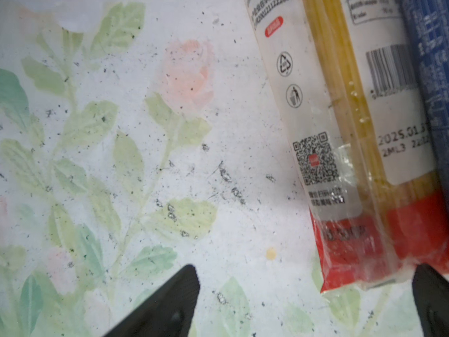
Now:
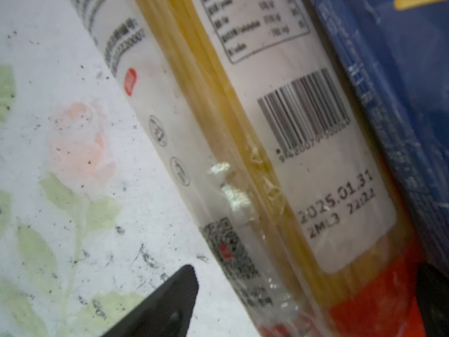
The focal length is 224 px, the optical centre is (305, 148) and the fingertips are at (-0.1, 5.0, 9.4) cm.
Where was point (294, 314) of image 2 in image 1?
[359, 210]
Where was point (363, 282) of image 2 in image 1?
[414, 198]
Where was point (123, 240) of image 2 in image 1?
[206, 156]
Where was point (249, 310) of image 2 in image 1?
[320, 209]
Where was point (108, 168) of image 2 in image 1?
[207, 95]
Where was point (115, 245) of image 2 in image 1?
[198, 159]
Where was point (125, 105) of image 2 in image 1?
[233, 47]
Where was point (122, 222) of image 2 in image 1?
[208, 141]
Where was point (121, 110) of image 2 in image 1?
[228, 50]
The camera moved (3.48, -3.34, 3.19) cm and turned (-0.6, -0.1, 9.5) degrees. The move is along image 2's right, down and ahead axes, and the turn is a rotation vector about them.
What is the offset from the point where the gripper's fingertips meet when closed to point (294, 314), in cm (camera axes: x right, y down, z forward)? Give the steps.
Match in image 1: (359, 210)
Lens distortion: small
Corrected for the turn = (359, 210) rotated by (0.6, 0.1, -9.5) degrees = (369, 198)
Parallax in y = 198 − 314 = -116 px
Pixels from centre = 198 − 148 = 50 px
Depth = (focal length × move down − pixels from centre × move ahead) / parallax = (224 × (-3.34) − 50 × 3.19) / (-116) = (-748.16 − 159.5) / (-116) = -907.66 / (-116) = 7.8 cm
Right of the camera ≈ -0.4 cm
Down from the camera ≈ 5.4 cm
From the fingertips = (right, down, depth) − fingertips = (-0.4, 5.4, 7.8) − (-0.1, 5.0, 9.4) = (-0.3, 0.4, -1.6) cm
Between the fingers? yes
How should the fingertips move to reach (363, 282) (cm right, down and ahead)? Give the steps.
Match in image 1: (414, 198)
Lens distortion: small
Corrected for the turn = (414, 198) rotated by (0.6, 0.1, -9.5) degrees = (421, 177)
Parallax in y = 177 − 282 = -105 px
Pixels from centre = 177 − 148 = 29 px
Depth = (focal length × move down − pixels from centre × move ahead) / parallax = (224 × (-3.34) − 29 × 3.19) / (-105) = (-748.16 − 92.51) / (-105) = -840.67 / (-105) = 8.0 cm
Right of the camera ≈ 2.1 cm
Down from the camera ≈ 4.4 cm
From the fingertips = (right, down, depth) − fingertips = (2.1, 4.4, 8.0) − (-0.1, 5.0, 9.4) = (2.2, -0.6, -1.4) cm
Between the fingers? maybe
